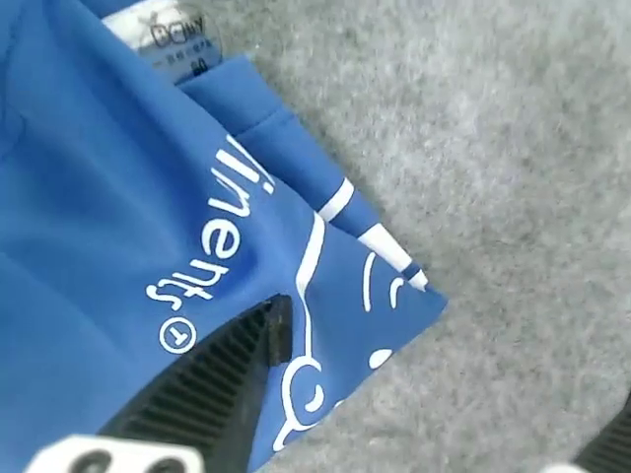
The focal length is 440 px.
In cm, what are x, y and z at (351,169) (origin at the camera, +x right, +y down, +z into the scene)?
(1.0, -2.4, 16.1)

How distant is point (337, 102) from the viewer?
0.509 feet

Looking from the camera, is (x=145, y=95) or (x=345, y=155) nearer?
(x=145, y=95)

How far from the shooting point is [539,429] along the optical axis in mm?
193

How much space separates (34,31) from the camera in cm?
12.8

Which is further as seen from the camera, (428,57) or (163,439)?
(428,57)

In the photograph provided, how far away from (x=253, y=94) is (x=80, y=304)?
0.290 feet

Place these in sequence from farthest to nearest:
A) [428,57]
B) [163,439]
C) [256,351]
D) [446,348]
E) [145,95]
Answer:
1. [446,348]
2. [428,57]
3. [145,95]
4. [256,351]
5. [163,439]

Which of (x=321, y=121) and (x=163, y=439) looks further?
(x=321, y=121)

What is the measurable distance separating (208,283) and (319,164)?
0.177 feet

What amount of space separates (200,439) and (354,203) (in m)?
0.090

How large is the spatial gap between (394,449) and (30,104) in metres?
0.184

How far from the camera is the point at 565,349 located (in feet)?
0.608

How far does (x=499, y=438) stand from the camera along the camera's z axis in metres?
0.192

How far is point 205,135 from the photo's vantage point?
132 mm

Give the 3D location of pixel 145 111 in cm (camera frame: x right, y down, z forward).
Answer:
(-5.3, -3.7, 13.2)

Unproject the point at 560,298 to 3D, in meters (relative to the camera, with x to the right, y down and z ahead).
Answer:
(0.095, 0.025, 0.180)

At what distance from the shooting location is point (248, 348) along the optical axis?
0.108 metres

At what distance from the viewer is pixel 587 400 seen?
0.192 m

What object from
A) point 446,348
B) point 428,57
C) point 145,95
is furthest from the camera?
point 446,348

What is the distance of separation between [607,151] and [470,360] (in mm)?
96

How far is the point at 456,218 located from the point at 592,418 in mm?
112

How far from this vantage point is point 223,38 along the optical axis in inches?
5.80
